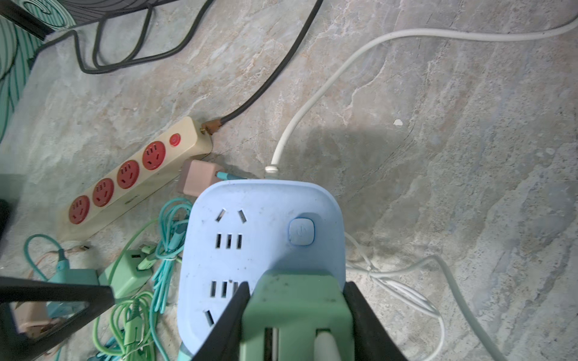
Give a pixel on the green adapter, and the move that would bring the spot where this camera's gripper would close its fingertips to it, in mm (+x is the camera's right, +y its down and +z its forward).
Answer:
(294,312), offset (0, -5, -21)

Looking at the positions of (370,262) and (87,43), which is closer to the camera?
(370,262)

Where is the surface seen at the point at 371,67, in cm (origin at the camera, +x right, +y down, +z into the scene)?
(9.4, -12.5, 24.5)

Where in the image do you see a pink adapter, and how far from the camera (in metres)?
(197, 176), 0.242 metres

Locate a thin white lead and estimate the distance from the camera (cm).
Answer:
[324,344], 6.5 cm

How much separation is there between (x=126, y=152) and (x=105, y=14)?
1.154ft

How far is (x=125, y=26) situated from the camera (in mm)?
410

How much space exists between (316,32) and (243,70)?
114 millimetres

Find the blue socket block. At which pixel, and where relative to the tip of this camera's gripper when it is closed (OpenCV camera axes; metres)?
[259, 219], offset (-0.021, -0.028, 0.025)

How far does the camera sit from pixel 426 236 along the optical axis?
19.0 centimetres

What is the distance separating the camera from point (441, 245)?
0.185 meters

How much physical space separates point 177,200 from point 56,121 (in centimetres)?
38.3

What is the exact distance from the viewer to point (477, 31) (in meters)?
0.223

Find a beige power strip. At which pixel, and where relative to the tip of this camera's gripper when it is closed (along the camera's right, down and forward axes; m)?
(131,177), offset (-0.211, -0.051, 0.167)

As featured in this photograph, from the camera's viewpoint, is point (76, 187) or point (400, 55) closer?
point (400, 55)

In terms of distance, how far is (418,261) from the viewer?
18.7 centimetres

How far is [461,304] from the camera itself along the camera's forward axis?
0.563ft

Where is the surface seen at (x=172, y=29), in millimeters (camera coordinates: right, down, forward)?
(-219, -251, 365)

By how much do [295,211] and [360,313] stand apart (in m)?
0.057

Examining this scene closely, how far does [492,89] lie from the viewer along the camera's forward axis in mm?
205

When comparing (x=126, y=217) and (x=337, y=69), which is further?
(x=126, y=217)

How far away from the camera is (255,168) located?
0.252 m
